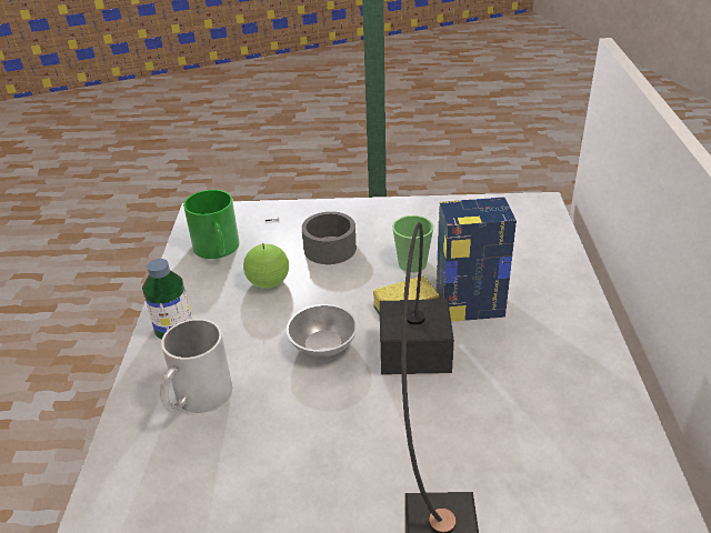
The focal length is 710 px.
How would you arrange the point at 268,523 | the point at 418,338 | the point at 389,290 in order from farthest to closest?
the point at 389,290, the point at 418,338, the point at 268,523

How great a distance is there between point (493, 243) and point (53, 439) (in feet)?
5.360

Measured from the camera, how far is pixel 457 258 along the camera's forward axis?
3.273ft

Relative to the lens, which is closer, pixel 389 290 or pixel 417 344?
pixel 417 344

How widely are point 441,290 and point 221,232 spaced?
1.294 feet

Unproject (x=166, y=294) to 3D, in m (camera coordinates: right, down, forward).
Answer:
(-0.271, 0.041, 1.013)

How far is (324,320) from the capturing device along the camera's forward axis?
1.063 meters

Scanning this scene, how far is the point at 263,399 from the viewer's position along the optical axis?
3.146 feet

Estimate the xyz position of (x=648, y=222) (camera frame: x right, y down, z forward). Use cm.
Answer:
(41.8, -6.3, 100.3)

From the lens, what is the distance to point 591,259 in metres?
1.271

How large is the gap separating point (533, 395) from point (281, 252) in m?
0.448

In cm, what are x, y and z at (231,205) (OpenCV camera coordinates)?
(-21.0, -10.3, 120.0)

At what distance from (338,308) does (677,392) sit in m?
0.478

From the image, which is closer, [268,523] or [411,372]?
[268,523]

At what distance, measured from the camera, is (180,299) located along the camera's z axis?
1.034 m

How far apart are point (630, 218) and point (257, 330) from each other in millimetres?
593

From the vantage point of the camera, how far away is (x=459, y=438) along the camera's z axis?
2.928ft

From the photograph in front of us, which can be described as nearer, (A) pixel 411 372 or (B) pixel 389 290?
(A) pixel 411 372

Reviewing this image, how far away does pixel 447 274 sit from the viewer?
3.327 ft

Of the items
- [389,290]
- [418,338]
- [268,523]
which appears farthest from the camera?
[389,290]

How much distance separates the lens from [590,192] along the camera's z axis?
1.266 meters

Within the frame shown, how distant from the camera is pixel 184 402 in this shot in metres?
0.927

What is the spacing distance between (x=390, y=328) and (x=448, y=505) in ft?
1.178
